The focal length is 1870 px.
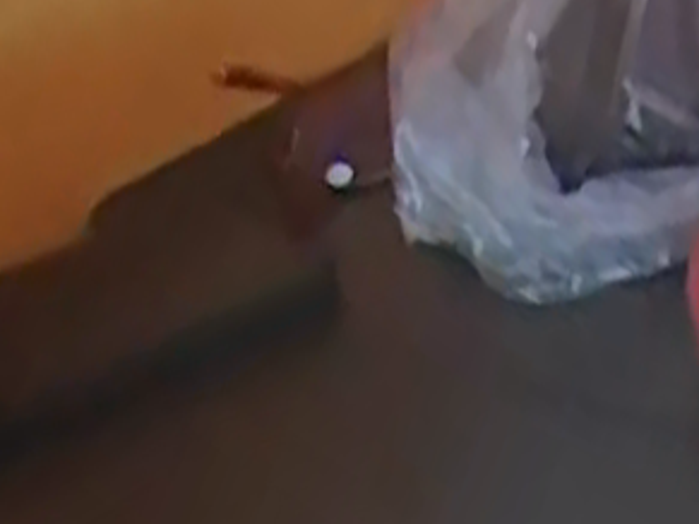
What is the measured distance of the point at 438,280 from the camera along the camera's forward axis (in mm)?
607

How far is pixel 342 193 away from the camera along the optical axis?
2.181 feet

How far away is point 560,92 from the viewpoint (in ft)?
2.000

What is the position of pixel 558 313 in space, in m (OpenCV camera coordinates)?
(0.066, 0.016, 0.593)

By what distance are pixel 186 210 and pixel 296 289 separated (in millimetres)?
50

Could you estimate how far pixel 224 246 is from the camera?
2.173 ft

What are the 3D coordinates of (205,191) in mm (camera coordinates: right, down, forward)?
(-48, -24, 656)

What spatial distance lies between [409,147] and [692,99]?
0.371 feet

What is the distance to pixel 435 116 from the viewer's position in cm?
56.4

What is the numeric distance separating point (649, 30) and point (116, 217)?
0.192 metres

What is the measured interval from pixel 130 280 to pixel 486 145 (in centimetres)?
15.4

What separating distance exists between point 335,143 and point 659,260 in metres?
0.136

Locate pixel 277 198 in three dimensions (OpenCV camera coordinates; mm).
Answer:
(-24, -22, 664)

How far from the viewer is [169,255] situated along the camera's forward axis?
2.167 ft

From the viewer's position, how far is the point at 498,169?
569 millimetres

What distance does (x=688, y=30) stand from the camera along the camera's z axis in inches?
23.92

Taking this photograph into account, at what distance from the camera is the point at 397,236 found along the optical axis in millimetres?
618
